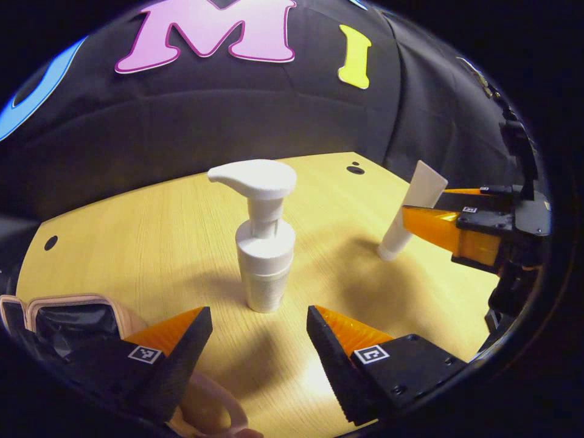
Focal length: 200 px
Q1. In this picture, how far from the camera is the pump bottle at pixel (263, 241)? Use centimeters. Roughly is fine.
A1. I'd say 14 cm.

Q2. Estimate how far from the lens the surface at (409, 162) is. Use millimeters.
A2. About 711 mm.

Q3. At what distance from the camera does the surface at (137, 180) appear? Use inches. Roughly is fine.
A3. 14 in.

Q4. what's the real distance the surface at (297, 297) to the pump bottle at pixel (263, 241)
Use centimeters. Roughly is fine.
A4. I'd say 14 cm.

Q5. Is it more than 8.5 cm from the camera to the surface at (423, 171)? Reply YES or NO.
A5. YES.

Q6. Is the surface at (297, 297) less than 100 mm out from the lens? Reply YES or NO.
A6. NO.

